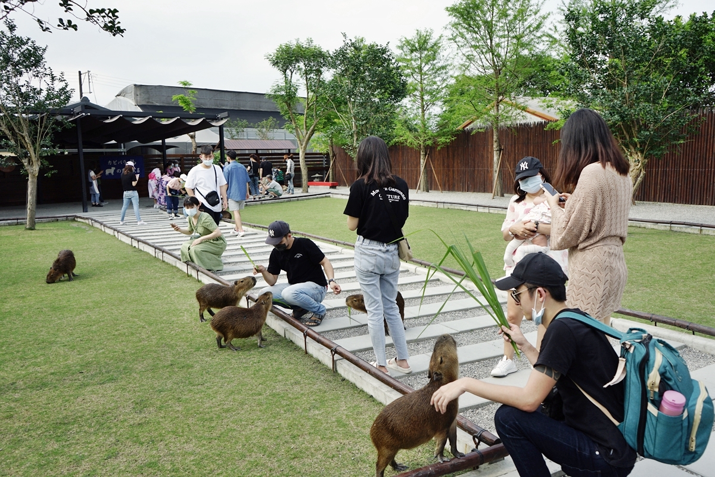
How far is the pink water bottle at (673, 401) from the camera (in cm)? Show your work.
Edges: (677, 391), (668, 415)
Physical size ≈ 9.1 cm
Size in pixels = √((677 - 668)² + (415 - 391)²) = 26 px
Focal length ≈ 520 px
Depth = focal length × physical size / size in pixels = 520 × 9.1 / 26 = 182.0 cm
